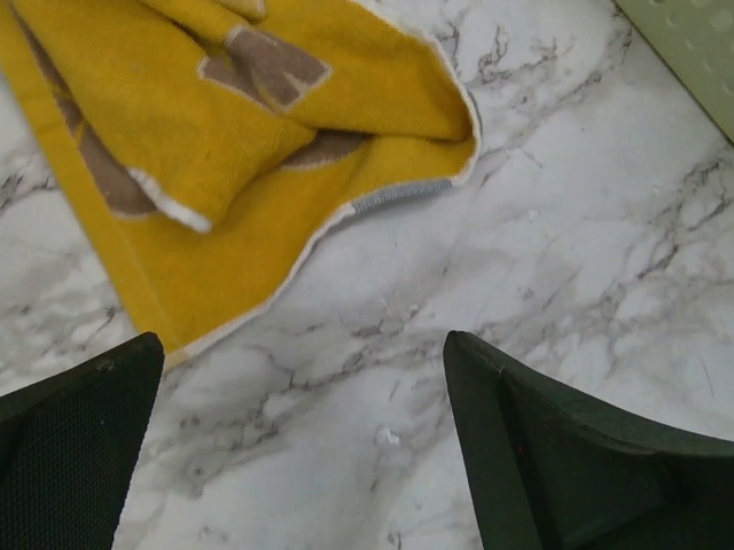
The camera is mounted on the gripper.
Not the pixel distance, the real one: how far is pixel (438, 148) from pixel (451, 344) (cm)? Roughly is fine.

around 11 centimeters

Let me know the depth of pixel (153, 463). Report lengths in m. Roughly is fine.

around 0.20 meters

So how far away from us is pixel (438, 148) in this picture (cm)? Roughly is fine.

around 23 centimeters

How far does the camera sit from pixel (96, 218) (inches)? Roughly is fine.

around 8 inches

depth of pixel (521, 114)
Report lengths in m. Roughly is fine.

around 0.27 meters

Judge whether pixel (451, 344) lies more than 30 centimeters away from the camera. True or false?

false

